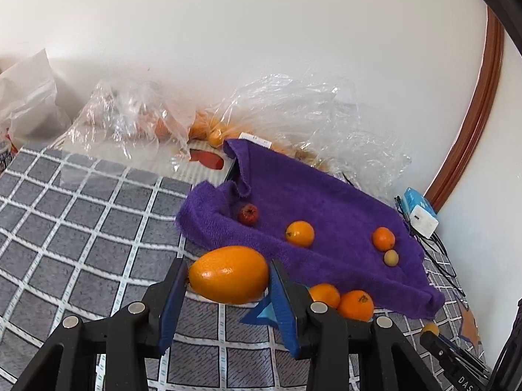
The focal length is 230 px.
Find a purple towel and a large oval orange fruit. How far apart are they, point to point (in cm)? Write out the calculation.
Purple towel: pixel (319, 190), depth ~ 36.3 cm
Large oval orange fruit: pixel (229, 274), depth ~ 10.2 cm
Offset across the image ~ 16.6 cm
Depth offset = 36.3 - 10.2 = 26.1 cm
Distance = sqrt(offset across the image**2 + depth offset**2) = sqrt(16.6**2 + 26.1**2) = 30.9 cm
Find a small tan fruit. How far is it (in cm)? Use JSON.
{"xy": [391, 257], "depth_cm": 26.7}
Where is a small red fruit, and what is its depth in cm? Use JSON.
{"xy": [248, 214], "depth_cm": 24.3}
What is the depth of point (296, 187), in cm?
35.6
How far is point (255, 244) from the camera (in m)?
0.202
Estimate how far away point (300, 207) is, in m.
0.316
